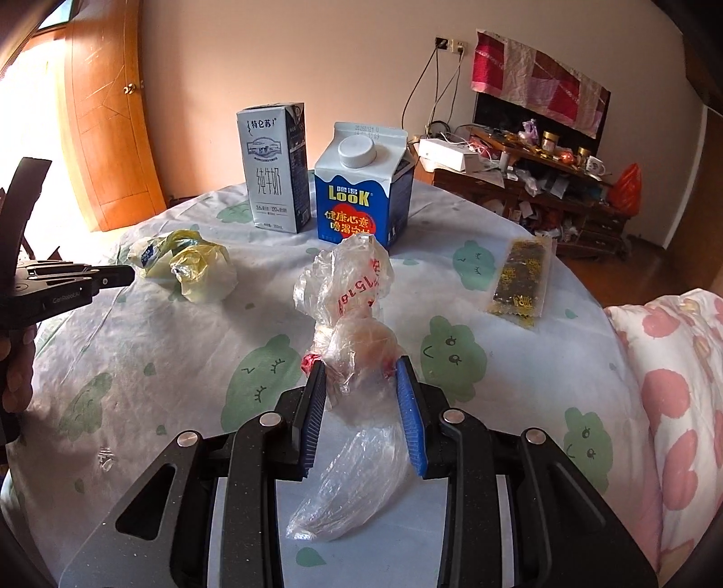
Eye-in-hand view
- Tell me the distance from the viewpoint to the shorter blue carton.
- 220 millimeters
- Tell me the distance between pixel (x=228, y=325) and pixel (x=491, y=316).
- 196 millimeters
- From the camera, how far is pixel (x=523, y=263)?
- 217 millimeters
